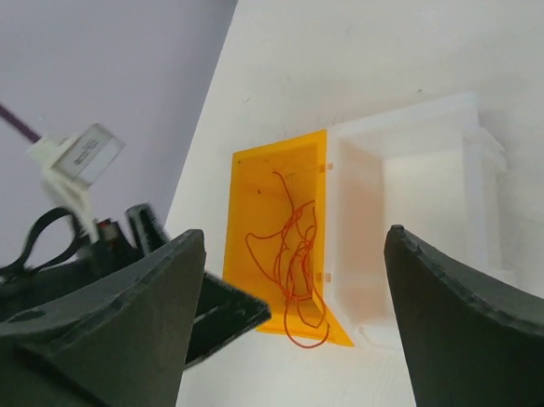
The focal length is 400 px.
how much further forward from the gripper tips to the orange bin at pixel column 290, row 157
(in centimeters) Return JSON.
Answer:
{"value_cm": 18.5}
